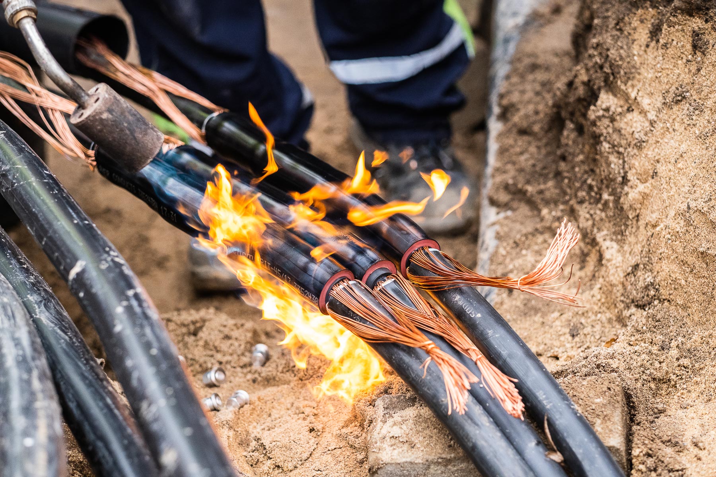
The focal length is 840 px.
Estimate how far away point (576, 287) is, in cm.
92.3
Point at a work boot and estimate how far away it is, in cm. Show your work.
Pixel: (414, 184)
Endpoints: (352, 127), (472, 220)
Size in pixels = √((472 - 352)² + (220 - 127)²) = 152 px
Physical size ≈ 23.6 cm
Distance from the camera = focal length × physical size / size in pixels = 840 × 23.6 / 152 = 130.4 cm
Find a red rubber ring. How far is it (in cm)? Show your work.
Pixel: (330, 286)
Endpoints: (318, 307), (346, 270)
Size in pixels = √((346 - 318)² + (307 - 270)²) = 46 px
Physical size ≈ 4.3 cm
Distance from the camera = focal length × physical size / size in pixels = 840 × 4.3 / 46 = 78.5 cm
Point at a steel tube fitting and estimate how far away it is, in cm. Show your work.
Pixel: (118, 128)
Endpoints: (89, 103), (152, 158)
Size in pixels = √((152 - 89)² + (158 - 103)²) = 84 px
Physical size ≈ 8.2 cm
Distance from the camera = focal length × physical size / size in pixels = 840 × 8.2 / 84 = 82.0 cm
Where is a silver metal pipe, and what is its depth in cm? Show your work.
Pixel: (51, 63)
Endpoints: (18, 20), (85, 107)
Size in pixels = √((85 - 18)² + (107 - 20)²) = 110 px
Physical size ≈ 10.6 cm
Distance from the camera = focal length × physical size / size in pixels = 840 × 10.6 / 110 = 80.9 cm
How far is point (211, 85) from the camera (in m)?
1.177
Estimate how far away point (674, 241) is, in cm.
82.9
